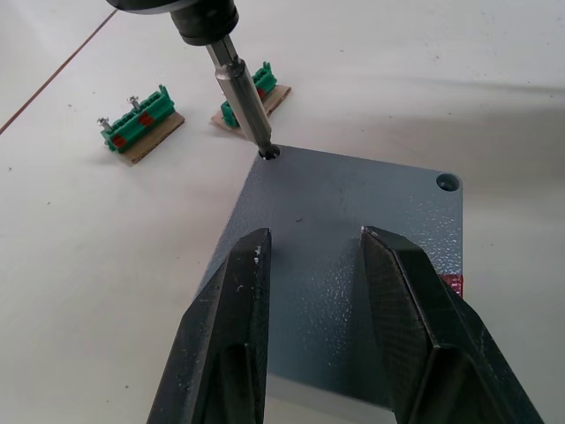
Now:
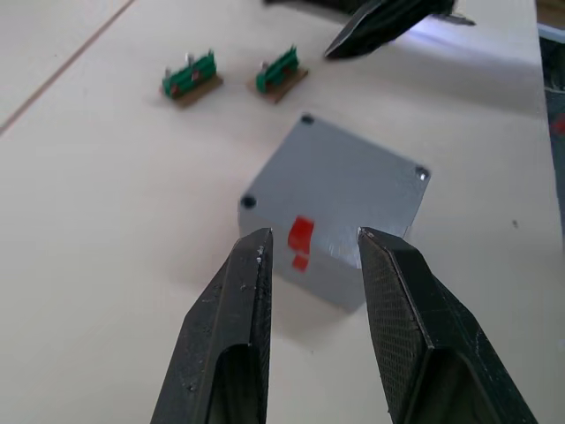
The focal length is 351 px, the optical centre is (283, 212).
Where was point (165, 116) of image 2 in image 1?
[113, 174]
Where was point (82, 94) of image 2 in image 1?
[14, 163]
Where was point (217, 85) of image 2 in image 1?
[176, 126]
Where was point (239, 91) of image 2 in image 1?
[204, 129]
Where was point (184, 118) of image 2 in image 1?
[137, 173]
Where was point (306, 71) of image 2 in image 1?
[287, 91]
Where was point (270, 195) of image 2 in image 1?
hidden
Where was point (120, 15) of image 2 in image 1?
[66, 63]
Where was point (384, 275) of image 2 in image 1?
on the gripper
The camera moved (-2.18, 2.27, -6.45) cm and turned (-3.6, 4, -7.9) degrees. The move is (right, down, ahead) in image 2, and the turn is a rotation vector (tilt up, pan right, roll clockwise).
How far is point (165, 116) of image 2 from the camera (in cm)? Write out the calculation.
In image 1: (113, 174)
Lens distortion: small
Without the rotation = (113, 174) rotated by (3.6, -4, 7.9) degrees = (88, 124)
Disparity in x = 88 - 165 = -77 px
Pixels from centre = 88 - 283 = -195 px
Depth = (focal length · move right - pixels from centre · move ahead) / disparity = (351 · (-2.18) - (-195) · (-6.45)) / (-77) = (-765.18 - 1257.75) / (-77) = -2022.93 / (-77) = 26.3 cm
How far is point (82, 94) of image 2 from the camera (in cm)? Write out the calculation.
In image 1: (14, 163)
Lens distortion: small
Without the rotation = (14, 163) rotated by (3.6, -4, 7.9) degrees = (-20, 96)
Disparity in x = -20 - 82 = -102 px
Pixels from centre = -20 - 283 = -303 px
Depth = (focal length · move right - pixels from centre · move ahead) / disparity = (351 · (-2.18) - (-303) · (-6.45)) / (-102) = (-765.18 - 1954.35) / (-102) = -2719.53 / (-102) = 26.7 cm
